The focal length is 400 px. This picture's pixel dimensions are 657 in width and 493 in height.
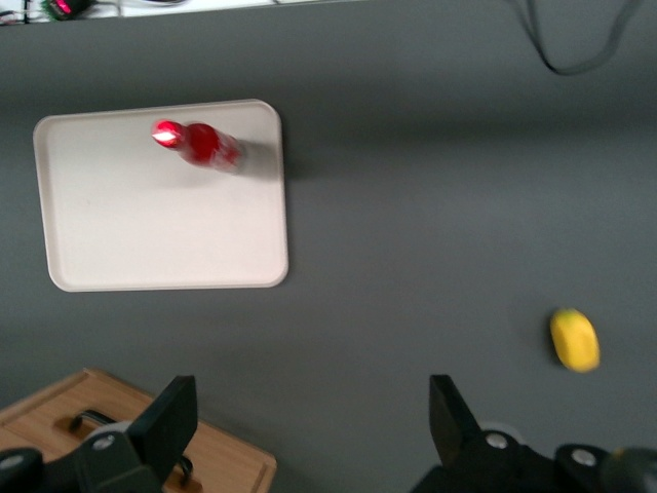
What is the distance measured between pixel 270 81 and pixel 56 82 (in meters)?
0.33

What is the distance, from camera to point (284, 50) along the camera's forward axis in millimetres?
555

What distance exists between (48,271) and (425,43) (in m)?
0.66

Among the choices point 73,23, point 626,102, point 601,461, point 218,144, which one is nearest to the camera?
point 601,461

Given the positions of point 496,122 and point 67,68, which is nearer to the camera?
point 496,122

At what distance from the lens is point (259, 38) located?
556 millimetres

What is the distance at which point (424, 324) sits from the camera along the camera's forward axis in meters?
0.58

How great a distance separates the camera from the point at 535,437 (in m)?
0.58

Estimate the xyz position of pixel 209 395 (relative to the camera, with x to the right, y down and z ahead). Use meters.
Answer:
(-0.193, 0.233, 0.614)

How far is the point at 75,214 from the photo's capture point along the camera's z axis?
1.983ft

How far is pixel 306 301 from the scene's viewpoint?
1.925 ft

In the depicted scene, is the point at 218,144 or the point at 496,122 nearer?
the point at 218,144

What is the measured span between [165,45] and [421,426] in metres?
0.68

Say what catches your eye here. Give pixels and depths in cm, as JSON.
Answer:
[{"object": "tray", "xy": [134, 227], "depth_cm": 59.8}]

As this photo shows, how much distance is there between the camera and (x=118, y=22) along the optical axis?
57.0 cm

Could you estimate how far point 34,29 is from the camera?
58.1cm

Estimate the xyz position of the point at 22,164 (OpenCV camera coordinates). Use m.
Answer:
(-0.480, -0.126, 0.603)

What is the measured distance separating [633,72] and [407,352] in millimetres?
489
